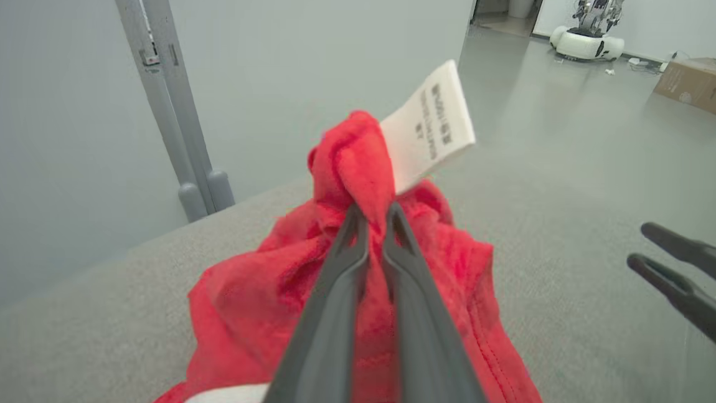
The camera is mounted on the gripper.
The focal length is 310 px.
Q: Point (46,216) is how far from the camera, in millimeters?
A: 493 mm
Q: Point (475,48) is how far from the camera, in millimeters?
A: 2932 mm
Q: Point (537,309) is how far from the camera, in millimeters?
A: 302 mm
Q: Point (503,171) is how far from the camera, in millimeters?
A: 507 mm
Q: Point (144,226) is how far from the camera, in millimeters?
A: 622 mm
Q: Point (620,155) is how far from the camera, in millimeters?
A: 1437 mm
